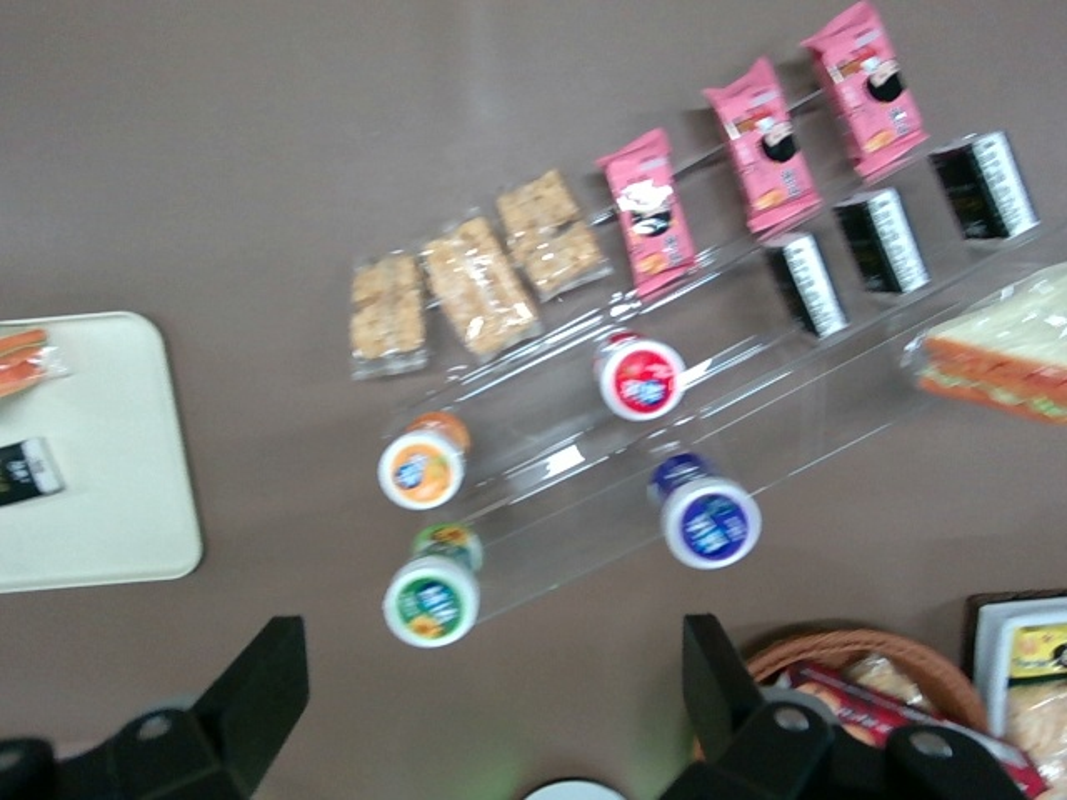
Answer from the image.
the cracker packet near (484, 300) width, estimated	7.4 cm.
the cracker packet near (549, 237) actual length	10.2 cm.
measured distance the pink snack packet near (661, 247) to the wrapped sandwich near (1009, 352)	25.1 cm.
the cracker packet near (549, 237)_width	6.5 cm.
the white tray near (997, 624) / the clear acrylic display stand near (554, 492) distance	46.1 cm.
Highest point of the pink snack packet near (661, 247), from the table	6.8 cm.
